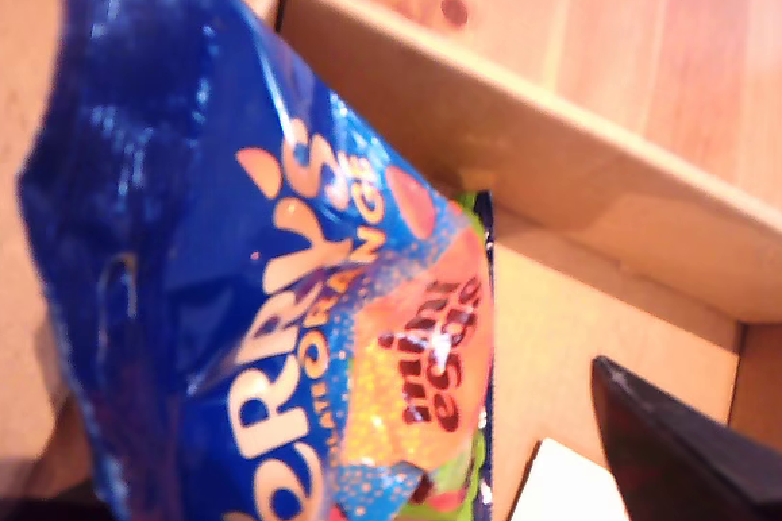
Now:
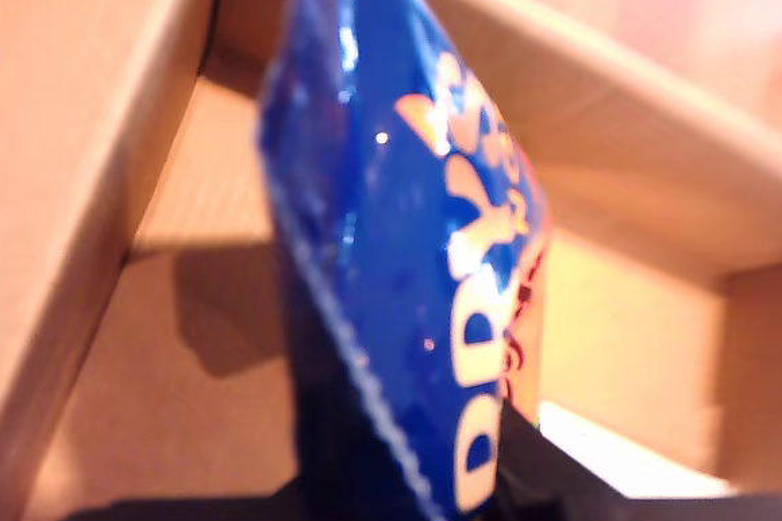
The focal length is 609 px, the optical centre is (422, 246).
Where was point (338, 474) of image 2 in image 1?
on the gripper
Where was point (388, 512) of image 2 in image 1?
on the gripper
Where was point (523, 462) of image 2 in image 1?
on the gripper
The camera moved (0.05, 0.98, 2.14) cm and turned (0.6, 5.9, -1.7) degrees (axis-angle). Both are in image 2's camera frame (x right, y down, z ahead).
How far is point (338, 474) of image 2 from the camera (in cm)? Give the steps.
In image 1: it moves with the camera, so can't triangulate
Depth by eye ≈ 6.3 cm
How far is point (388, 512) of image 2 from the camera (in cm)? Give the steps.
In image 1: it moves with the camera, so can't triangulate
Depth by eye ≈ 6.2 cm
